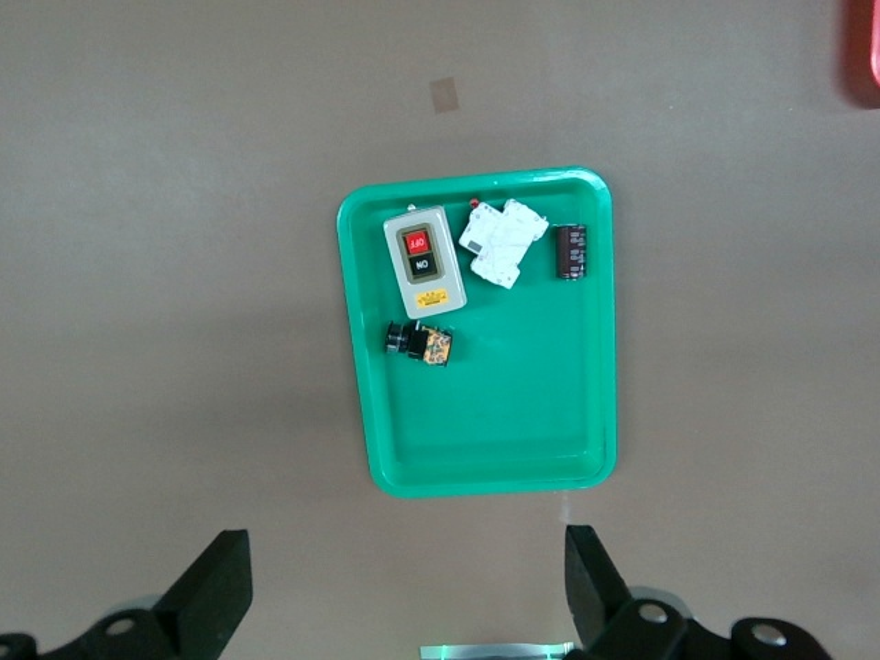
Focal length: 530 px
- Which side would I find the tray at (x=517, y=418) on relative to my fingers, left or right? Return JSON.
- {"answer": "right"}
- The tray at (x=517, y=418): how far in front of the fingers, along the direction the hand points, in centimeters? Return JSON.
- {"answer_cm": 41.4}
